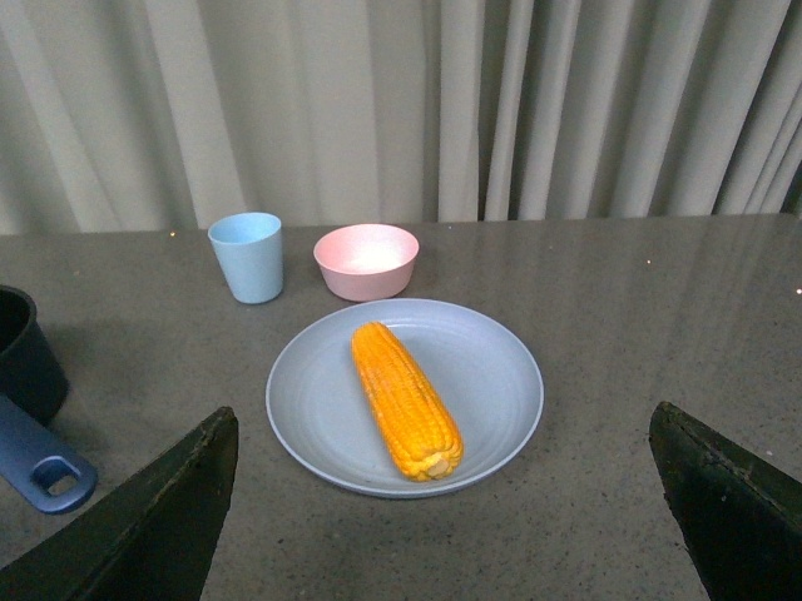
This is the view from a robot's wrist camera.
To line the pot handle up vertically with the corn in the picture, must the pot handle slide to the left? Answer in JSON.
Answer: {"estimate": "no"}
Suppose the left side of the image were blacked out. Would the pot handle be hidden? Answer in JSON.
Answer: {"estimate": "yes"}
